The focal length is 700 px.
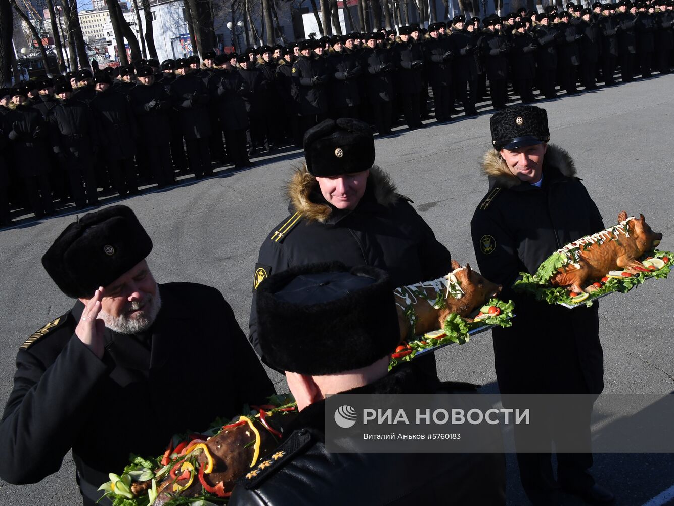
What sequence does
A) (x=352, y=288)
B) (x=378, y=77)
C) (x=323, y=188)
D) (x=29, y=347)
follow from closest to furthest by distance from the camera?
(x=352, y=288) → (x=29, y=347) → (x=323, y=188) → (x=378, y=77)

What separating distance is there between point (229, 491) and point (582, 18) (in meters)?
18.6

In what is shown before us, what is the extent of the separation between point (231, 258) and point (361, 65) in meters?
8.04

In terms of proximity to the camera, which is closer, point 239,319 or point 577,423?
point 577,423

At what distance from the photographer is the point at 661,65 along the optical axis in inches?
780

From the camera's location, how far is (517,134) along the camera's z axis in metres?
3.51

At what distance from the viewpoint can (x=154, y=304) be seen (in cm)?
255

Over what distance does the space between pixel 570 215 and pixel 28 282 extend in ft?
21.4

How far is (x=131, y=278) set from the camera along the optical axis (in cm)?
246

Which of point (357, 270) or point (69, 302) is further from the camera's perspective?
point (69, 302)

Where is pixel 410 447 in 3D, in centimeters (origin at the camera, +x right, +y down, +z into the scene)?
(18, 47, 169)

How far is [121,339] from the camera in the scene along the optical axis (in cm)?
250

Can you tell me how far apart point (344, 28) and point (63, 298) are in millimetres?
61778

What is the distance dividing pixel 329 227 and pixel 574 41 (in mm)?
16296

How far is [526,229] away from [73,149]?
30.8 feet

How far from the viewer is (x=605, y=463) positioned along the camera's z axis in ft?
13.1

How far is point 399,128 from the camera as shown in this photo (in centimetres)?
1585

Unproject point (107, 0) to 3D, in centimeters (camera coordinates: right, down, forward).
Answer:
(-689, -756, 2098)

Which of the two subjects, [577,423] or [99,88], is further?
[99,88]

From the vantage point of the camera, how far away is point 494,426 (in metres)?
1.89

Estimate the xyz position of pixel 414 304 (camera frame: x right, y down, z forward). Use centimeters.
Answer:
(34, 23, 309)

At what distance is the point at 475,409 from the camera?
6.32ft

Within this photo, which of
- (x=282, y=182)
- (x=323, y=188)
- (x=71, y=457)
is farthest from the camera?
(x=282, y=182)
